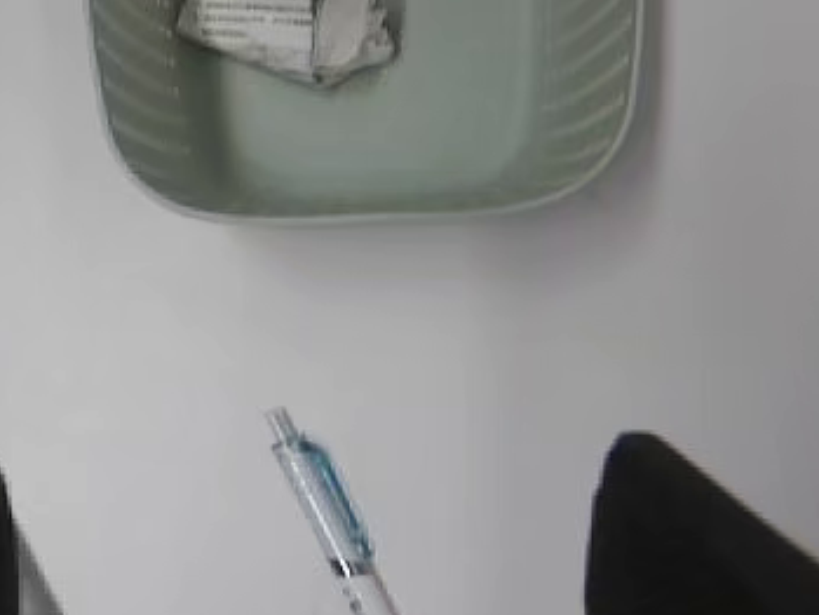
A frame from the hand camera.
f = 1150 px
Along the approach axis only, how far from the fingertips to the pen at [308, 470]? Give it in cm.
Estimated 22.7 centimetres.
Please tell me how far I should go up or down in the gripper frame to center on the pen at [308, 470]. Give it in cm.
Move 14.3 centimetres down.
